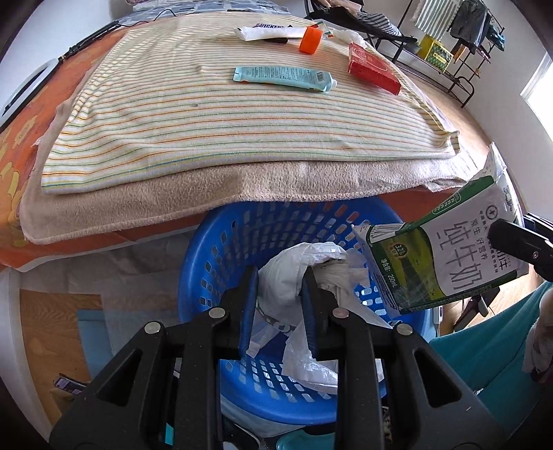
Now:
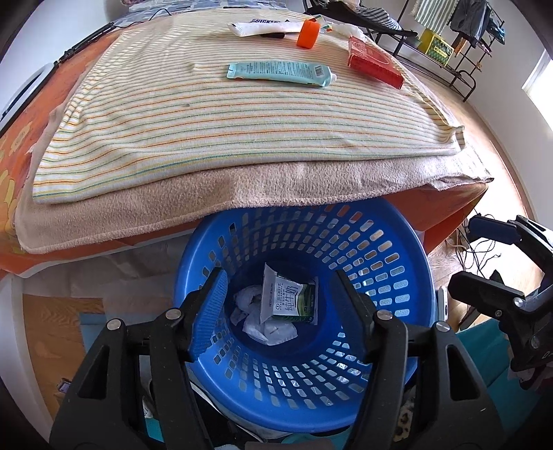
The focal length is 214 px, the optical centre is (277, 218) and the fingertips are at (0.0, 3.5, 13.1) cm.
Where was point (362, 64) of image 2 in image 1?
[361, 71]
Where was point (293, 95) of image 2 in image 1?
[296, 99]
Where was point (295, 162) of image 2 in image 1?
[298, 161]
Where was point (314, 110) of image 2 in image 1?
[315, 114]
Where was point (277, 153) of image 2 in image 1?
[281, 153]
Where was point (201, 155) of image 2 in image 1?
[211, 152]
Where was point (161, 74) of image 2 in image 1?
[169, 75]
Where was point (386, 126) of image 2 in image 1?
[383, 130]
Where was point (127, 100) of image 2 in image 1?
[137, 98]
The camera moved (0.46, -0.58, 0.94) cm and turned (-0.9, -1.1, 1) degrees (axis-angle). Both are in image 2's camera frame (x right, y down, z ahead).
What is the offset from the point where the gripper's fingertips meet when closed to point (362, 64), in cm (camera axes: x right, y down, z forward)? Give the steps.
Match in image 1: (361, 71)
Lens distortion: too large to triangulate
Estimated depth ≈ 19.7 cm
Right of the camera ≈ 10.5 cm
Down from the camera ≈ -18.9 cm
From the fingertips = (right, down, depth) - fingertips = (10.5, -18.9, 19.7) - (0.0, 3.5, 13.1) = (10.5, -22.4, 6.6) cm
Is that point where the fingertips would close? no
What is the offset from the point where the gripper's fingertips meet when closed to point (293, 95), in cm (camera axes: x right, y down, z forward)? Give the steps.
Match in image 1: (296, 99)
Lens distortion: too large to triangulate
Estimated depth ≈ 16.8 cm
Right of the camera ≈ 1.5 cm
Down from the camera ≈ -11.0 cm
From the fingertips = (right, down, depth) - fingertips = (1.5, -11.0, 16.8) - (0.0, 3.5, 13.1) = (1.5, -14.5, 3.7) cm
Is that point where the fingertips would close? no
